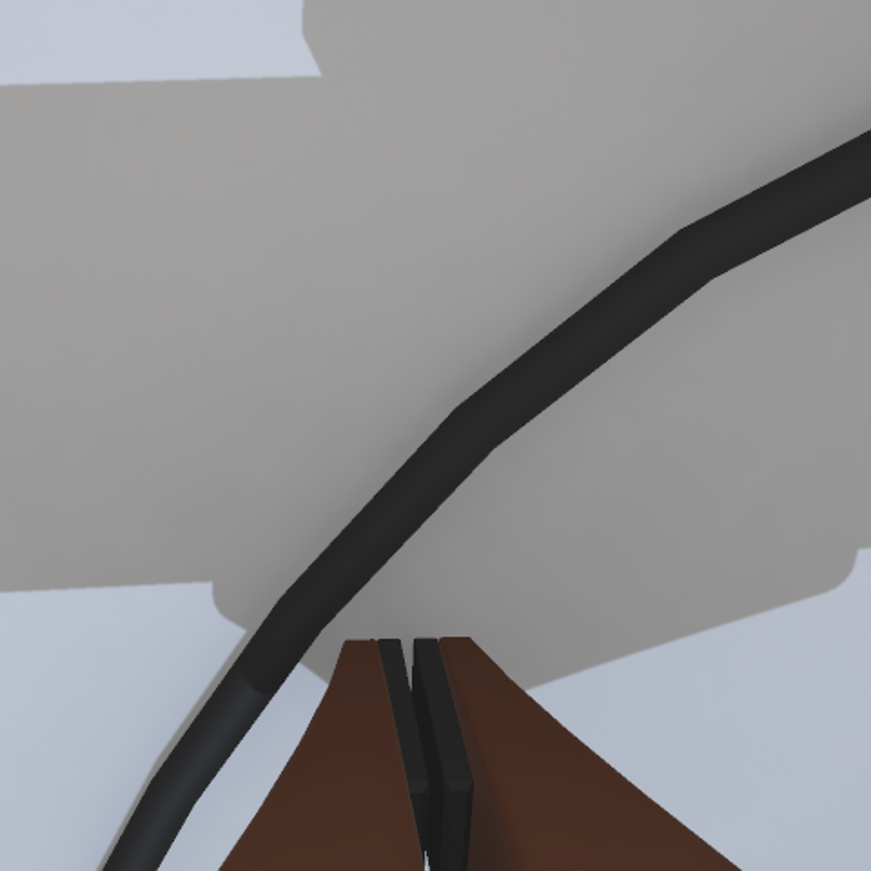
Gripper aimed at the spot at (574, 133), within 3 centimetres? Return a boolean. false
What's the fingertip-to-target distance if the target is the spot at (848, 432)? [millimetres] approx 43 millimetres
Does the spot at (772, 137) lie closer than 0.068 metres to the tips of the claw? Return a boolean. true
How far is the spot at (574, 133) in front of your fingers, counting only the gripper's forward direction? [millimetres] 5 millimetres from the fingertips.
